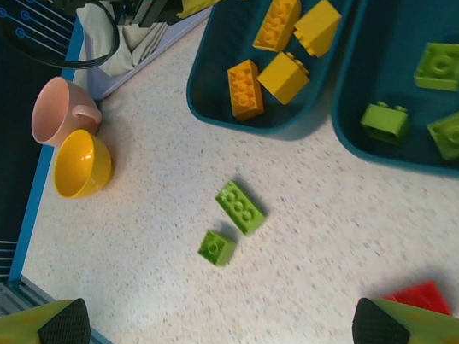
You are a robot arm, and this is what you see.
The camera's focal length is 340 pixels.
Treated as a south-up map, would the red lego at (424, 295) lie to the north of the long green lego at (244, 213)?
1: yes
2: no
1: yes
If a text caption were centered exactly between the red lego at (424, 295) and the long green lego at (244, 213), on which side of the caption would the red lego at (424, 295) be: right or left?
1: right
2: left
1: right
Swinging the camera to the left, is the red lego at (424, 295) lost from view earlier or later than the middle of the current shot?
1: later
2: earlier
2: earlier
